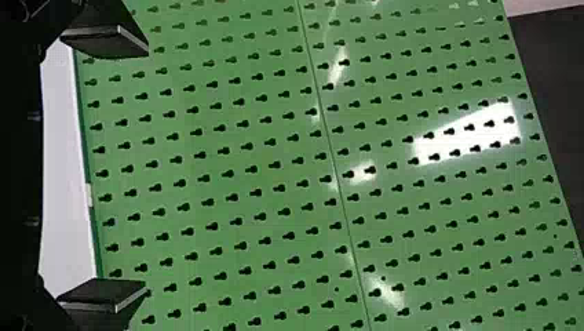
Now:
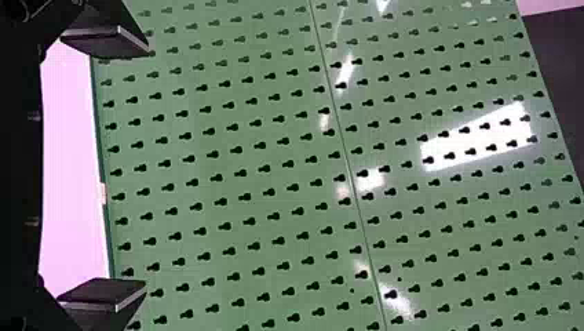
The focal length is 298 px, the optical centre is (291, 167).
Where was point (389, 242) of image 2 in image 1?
[373, 242]
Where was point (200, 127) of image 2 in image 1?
[187, 128]
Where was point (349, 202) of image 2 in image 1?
[334, 202]
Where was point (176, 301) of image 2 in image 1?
[164, 301]
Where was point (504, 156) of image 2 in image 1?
[488, 157]
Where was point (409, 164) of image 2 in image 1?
[394, 165]
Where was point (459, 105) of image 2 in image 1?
[444, 106]
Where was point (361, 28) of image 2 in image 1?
[349, 29]
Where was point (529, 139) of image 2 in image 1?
[512, 141]
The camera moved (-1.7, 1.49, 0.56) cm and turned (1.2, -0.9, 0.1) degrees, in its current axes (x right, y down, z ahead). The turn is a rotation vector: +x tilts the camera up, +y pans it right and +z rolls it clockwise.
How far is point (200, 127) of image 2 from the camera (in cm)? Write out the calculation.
Match in image 1: (187, 128)
Lens distortion: small
Corrected for the turn = (187, 128) rotated by (-1.2, 0.9, -0.1) degrees = (192, 135)
Parallax in x = 192 - 200 = -8 px, too small to triangulate
Depth ≈ 60.0 cm
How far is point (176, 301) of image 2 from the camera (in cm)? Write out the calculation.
Match in image 1: (164, 301)
Lens distortion: small
Corrected for the turn = (164, 301) rotated by (-1.2, 0.9, -0.1) degrees = (169, 308)
Parallax in x = 169 - 176 = -7 px, too small to triangulate
Depth ≈ 53.6 cm
